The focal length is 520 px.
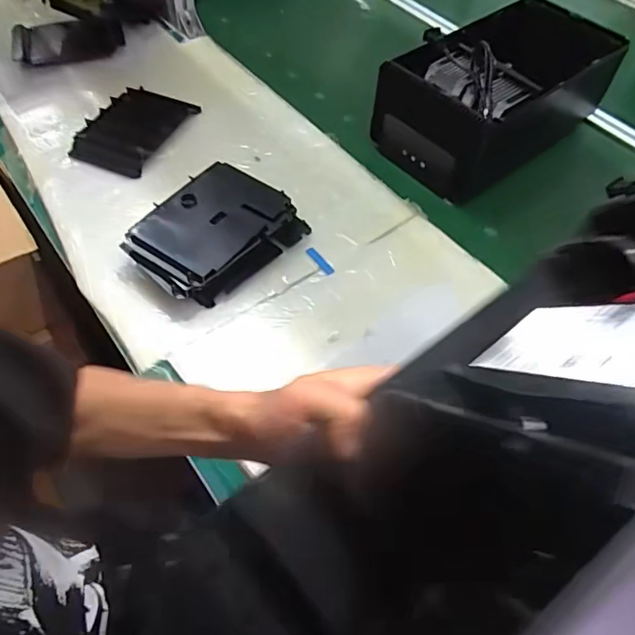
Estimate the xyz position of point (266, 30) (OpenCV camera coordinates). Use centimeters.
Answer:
(-13.8, -78.3, 142.0)

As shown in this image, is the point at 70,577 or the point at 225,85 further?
the point at 225,85

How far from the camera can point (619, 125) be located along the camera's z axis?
93.6 cm

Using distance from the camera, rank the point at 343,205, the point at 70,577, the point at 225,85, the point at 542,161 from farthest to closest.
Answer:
the point at 225,85, the point at 542,161, the point at 343,205, the point at 70,577

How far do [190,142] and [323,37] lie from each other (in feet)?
2.435

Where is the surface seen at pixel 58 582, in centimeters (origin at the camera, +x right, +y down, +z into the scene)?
(-16.7, 17.1, 33.7)

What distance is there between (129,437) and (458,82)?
26.72 inches

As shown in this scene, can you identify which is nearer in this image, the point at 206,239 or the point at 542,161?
the point at 206,239

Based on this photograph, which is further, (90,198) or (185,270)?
(90,198)

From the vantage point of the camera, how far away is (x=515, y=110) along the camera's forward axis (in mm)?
696

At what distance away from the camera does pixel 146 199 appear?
0.748 meters

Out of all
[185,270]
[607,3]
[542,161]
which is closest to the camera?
[185,270]

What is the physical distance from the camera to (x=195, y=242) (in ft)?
2.062

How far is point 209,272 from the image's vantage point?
1.964 feet

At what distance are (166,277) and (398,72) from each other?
0.435 m

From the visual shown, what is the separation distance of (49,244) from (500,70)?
26.76 inches

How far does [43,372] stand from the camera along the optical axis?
389 mm

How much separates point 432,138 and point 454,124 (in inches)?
1.62

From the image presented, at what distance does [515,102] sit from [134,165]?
0.553 meters

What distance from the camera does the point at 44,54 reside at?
941mm

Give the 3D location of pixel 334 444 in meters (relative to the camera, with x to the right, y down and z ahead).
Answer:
(0.009, 0.068, 0.280)

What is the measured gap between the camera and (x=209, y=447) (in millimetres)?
348

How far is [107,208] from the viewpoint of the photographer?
728 millimetres
